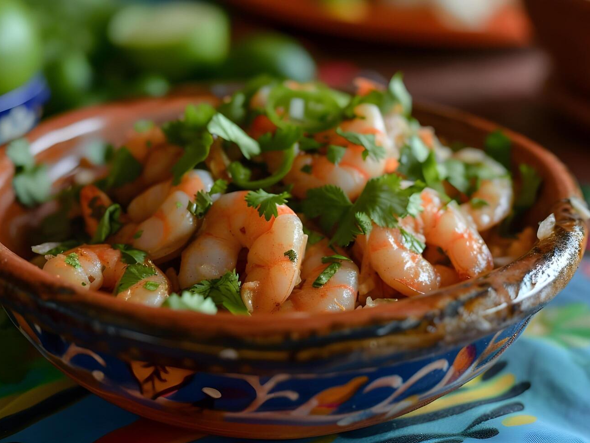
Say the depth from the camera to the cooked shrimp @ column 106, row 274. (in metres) 0.268
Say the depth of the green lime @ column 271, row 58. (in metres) 0.485
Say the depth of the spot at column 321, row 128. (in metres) 0.302
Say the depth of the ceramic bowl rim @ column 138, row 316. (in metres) 0.222
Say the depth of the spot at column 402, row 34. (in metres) 0.644
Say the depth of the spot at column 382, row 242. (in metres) 0.271
